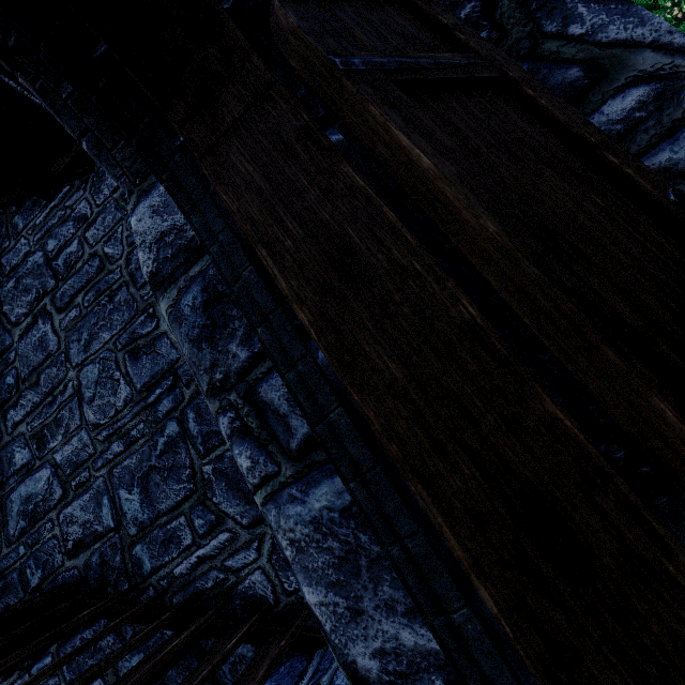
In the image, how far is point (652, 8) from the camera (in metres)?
11.7

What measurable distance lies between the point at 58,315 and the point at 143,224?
370 cm

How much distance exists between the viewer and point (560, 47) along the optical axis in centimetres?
129

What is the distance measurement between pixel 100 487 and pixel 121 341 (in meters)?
1.66

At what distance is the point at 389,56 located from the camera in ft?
3.32

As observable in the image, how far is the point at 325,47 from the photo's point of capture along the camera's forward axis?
92cm

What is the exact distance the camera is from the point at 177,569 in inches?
134

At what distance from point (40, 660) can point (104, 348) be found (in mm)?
3530

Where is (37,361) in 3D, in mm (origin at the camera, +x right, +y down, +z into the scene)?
(-4011, 247, 4512)

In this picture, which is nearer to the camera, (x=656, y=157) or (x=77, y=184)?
(x=656, y=157)

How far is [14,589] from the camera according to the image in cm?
410

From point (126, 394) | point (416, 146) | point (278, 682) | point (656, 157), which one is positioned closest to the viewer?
point (416, 146)

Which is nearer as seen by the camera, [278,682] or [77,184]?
[278,682]

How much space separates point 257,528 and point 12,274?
514 cm

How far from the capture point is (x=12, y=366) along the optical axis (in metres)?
4.68

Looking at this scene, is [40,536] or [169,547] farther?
[40,536]

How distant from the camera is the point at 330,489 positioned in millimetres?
1354

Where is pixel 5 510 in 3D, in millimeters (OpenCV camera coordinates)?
(-4258, 2119, 4332)

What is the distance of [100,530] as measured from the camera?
12.4 ft

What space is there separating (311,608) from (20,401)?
518 cm

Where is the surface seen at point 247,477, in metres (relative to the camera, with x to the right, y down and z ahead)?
(-0.42, 0.61, 1.53)

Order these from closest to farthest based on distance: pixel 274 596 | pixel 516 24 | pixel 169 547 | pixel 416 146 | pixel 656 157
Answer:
pixel 416 146 → pixel 656 157 → pixel 516 24 → pixel 274 596 → pixel 169 547

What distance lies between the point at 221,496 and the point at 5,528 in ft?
10.8
